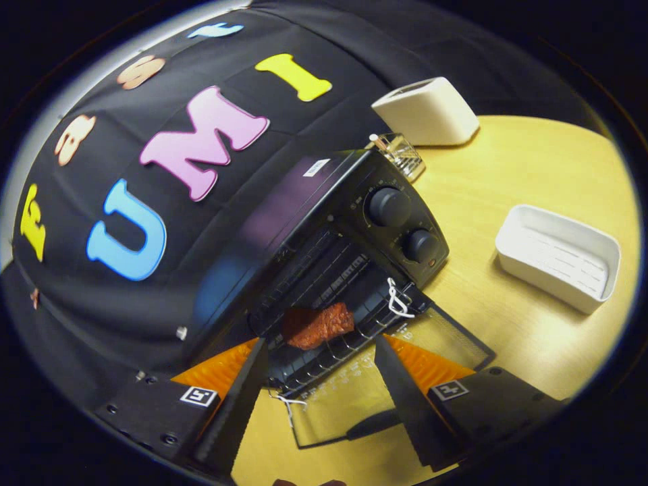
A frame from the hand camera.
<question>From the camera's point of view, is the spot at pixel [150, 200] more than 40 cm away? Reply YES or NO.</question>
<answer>YES</answer>
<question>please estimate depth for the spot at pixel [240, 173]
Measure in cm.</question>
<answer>60.4</answer>
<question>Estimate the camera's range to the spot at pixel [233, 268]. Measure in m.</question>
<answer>0.217</answer>
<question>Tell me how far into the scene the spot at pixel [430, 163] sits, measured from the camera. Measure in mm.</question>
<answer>410</answer>
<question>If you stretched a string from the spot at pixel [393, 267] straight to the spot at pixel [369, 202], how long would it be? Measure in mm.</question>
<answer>86</answer>
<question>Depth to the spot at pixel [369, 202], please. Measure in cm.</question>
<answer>17.4</answer>
